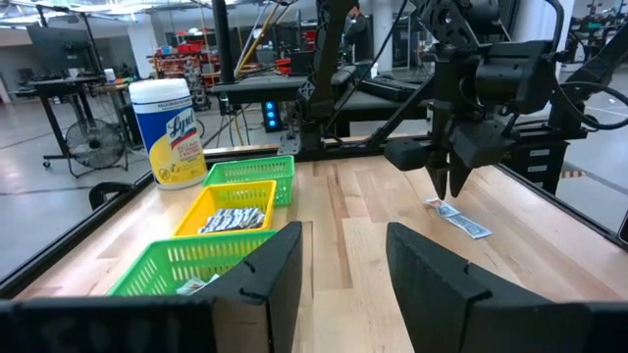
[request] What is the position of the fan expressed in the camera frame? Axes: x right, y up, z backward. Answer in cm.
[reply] (-236.6, 39.6, -335.2)
